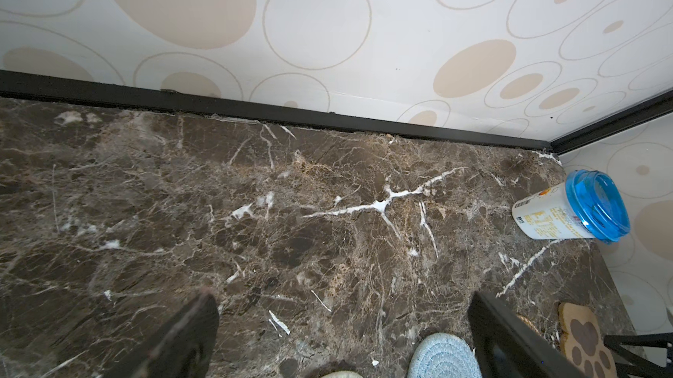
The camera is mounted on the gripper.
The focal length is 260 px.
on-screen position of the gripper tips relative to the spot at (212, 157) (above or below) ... below
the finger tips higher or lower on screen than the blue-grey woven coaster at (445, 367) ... higher
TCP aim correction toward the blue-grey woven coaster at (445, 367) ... right 10.8 cm; down 21.8 cm
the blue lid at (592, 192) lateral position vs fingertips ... right 32.6 cm
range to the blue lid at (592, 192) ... 33.5 cm
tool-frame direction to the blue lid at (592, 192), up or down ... down
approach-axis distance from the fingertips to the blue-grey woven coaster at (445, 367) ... 8.8 cm
